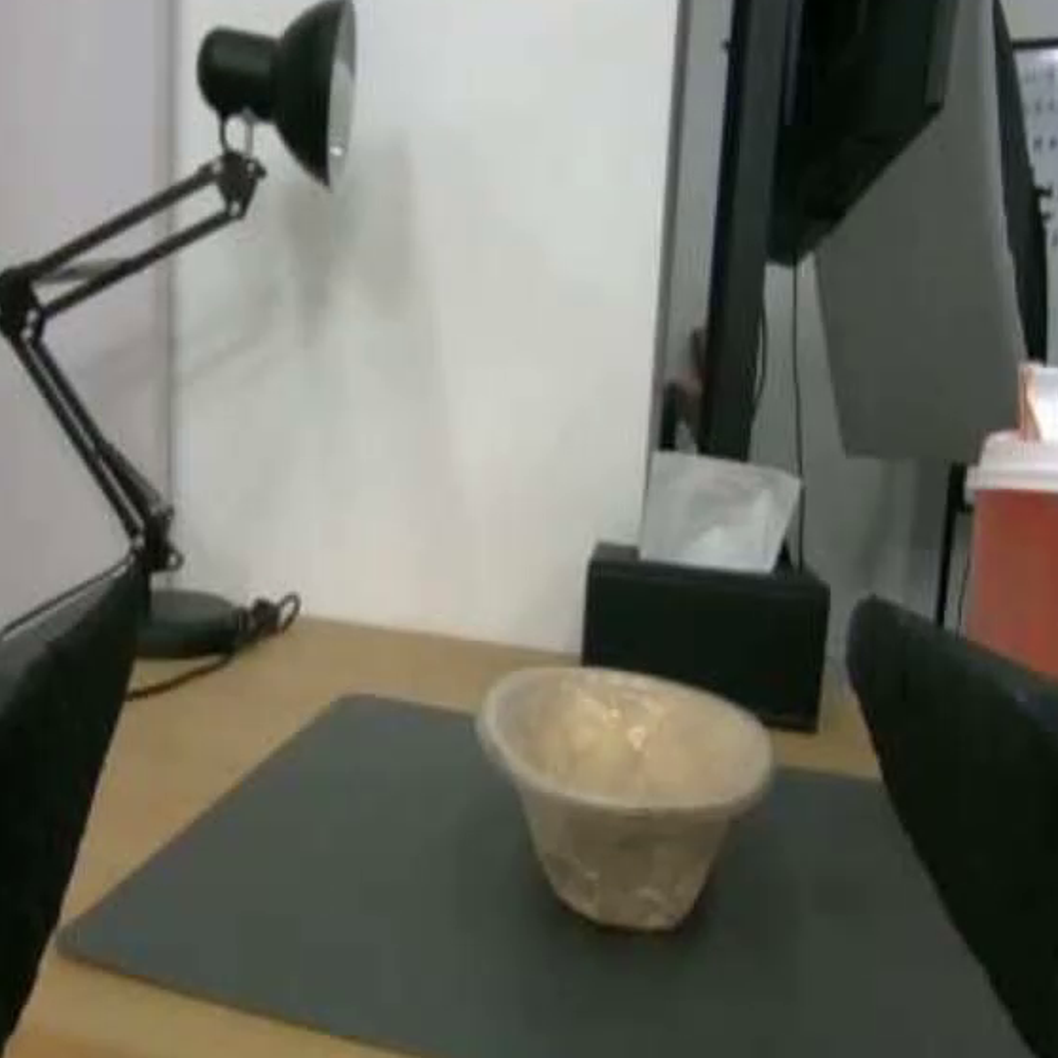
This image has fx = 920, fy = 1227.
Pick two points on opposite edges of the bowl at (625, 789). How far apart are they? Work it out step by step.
Real size ≈ 13.9 cm
Opposite edges: (484, 702), (720, 848)
Size in the image = √((720 − 484)² + (848 − 702)²) = 278 px
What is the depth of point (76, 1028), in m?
0.386
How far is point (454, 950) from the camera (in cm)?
44.0
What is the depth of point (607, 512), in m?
0.951
